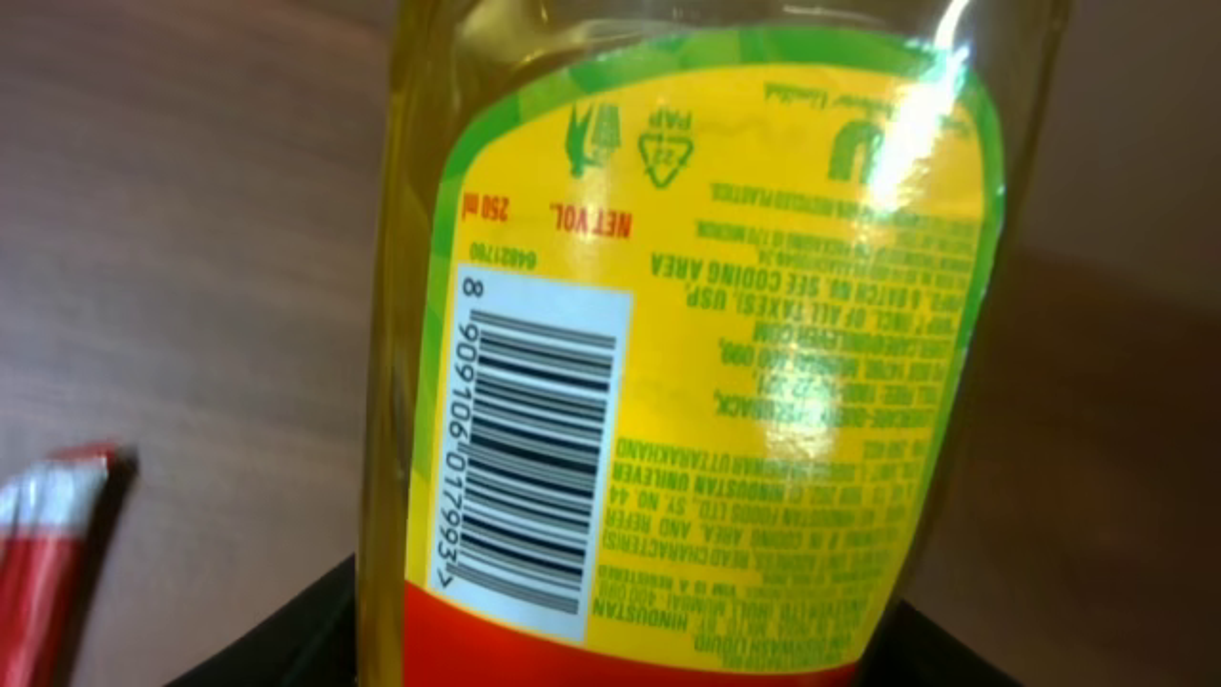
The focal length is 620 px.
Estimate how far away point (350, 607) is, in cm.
7.2
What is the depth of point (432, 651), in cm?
6.2
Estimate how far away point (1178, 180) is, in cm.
34.3
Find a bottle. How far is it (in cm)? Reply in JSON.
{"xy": [706, 178], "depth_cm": 5.3}
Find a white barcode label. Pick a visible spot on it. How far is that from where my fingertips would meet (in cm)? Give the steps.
Where the fingertips would meet: at (603, 568), depth: about 9.5 cm
White barcode label: at (540, 331), depth: about 5.6 cm
Forward = object depth - fingertip depth = 5.6 - 9.5 = -3.9 cm
Right of the fingertips: about -0.6 cm
Down from the fingertips: about -3.6 cm
Distance = sqrt(forward^2 + right^2 + down^2) = sqrt((-3.9)^2 + (-0.6)^2 + (-3.6)^2) = 5.3 cm
